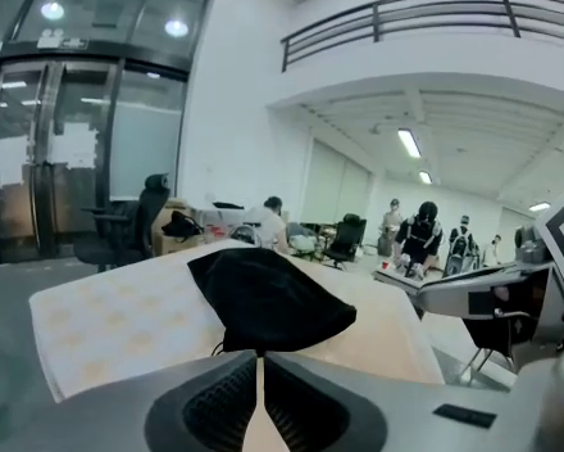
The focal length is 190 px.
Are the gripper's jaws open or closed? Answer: Closed, or very nearly closed.
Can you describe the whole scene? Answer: The gripper's dark jaws point toward a table with a light covering, where a black piece of fabric that looks like a pouch is lying. Behind it is a bright white room with office chairs, cluttered tables and several people. There are glass doors on the left and a railing along an upper level at the top right.
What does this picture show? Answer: A gripper's view of a table with a black fabric item on it, in a large white room with people in the background.
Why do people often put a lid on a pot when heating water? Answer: A lid traps heat and steam, so the water boils sooner.
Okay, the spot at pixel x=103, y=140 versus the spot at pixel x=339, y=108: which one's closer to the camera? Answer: The spot at pixel x=103, y=140.
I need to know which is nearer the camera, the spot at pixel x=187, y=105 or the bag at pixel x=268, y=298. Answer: The bag at pixel x=268, y=298.
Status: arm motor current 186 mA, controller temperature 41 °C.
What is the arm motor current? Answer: 186 mA
